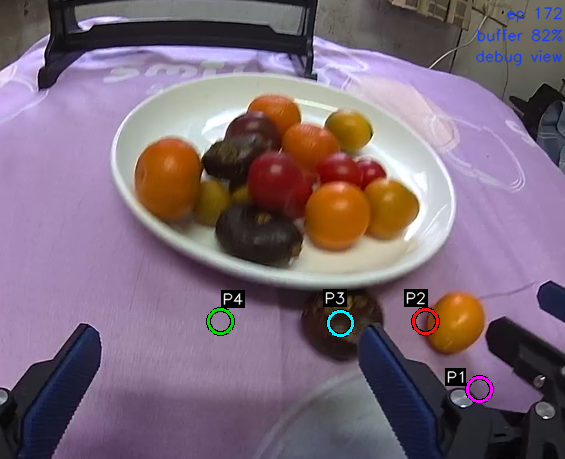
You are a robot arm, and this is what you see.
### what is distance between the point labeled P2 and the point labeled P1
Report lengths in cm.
5.9 centimetres

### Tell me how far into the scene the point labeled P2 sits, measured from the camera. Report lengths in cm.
19.2 centimetres

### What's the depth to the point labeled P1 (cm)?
16.5 centimetres

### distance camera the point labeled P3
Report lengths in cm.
15.8 centimetres

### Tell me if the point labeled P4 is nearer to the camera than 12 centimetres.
Nope

